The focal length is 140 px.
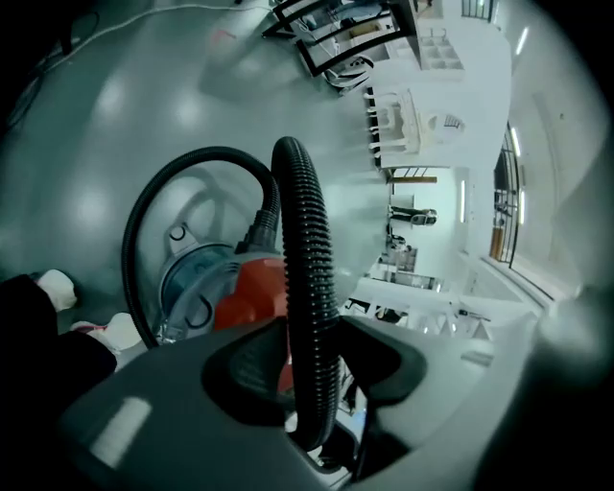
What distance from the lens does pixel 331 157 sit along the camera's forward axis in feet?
3.33

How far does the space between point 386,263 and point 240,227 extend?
5459 mm

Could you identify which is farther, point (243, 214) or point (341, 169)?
point (341, 169)

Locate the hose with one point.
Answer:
(302, 239)

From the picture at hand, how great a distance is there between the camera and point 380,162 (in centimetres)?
222.1

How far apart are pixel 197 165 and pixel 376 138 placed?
2.84 meters

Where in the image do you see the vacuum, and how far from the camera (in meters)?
(249, 292), 0.172 meters

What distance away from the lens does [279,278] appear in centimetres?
19.7

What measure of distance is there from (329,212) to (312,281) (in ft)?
3.36

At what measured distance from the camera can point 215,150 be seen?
0.27 metres

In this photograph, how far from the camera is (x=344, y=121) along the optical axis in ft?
3.83

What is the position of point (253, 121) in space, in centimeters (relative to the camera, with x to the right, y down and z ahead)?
(-24.0, -52.8, 47.7)

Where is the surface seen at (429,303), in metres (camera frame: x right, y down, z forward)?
(1.332, 0.650, 1.292)

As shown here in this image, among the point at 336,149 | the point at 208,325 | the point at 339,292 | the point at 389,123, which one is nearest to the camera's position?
the point at 208,325

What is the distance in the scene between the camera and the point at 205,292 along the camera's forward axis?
6.34 inches

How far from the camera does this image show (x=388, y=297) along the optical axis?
156.5 centimetres

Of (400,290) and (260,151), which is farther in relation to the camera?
(400,290)

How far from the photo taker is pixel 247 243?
0.896 ft
